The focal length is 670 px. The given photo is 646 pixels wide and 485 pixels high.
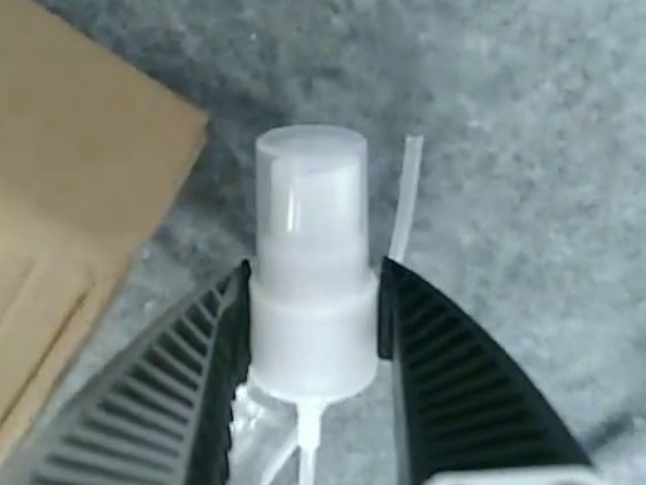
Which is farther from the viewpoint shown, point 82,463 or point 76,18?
point 76,18

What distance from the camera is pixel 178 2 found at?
109mm

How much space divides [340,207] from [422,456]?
44 mm

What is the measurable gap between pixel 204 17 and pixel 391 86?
0.110 ft

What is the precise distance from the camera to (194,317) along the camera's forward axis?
0.371ft

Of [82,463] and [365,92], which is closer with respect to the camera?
[82,463]

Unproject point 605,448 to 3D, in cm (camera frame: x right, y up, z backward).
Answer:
(6.6, -4.8, -15.7)

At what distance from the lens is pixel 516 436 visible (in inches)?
3.30

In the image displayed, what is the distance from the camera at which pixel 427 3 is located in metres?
0.107

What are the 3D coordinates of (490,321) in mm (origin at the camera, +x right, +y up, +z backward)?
(35, -17, -141)

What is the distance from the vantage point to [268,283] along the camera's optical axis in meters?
0.117

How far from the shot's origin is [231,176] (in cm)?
12.5

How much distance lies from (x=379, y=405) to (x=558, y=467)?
77mm

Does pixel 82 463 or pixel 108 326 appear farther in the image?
pixel 108 326

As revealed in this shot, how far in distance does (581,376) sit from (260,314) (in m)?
0.075

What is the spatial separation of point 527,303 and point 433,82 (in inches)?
2.06

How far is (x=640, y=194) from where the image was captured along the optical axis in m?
0.125

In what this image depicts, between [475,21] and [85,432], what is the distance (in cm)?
8.5

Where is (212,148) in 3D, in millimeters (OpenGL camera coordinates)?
(-20, 17, -122)

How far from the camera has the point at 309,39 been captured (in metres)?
0.111

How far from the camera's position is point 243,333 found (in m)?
0.120
